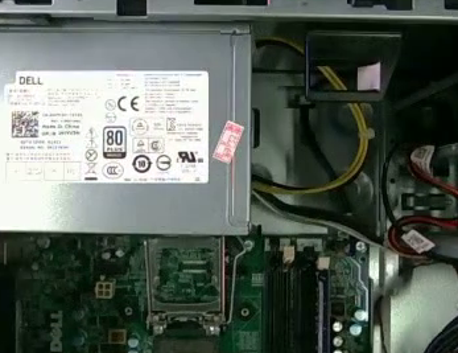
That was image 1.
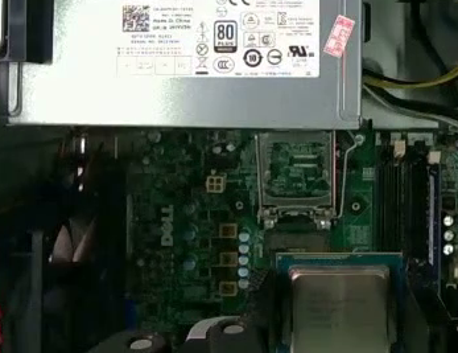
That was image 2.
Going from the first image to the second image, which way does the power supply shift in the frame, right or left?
Right
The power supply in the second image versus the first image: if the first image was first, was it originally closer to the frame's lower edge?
Yes
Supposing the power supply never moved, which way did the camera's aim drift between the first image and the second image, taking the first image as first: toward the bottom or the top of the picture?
The bottom
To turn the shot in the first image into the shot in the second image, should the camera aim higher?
No
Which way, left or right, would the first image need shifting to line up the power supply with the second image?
Right
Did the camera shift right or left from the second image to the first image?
Right
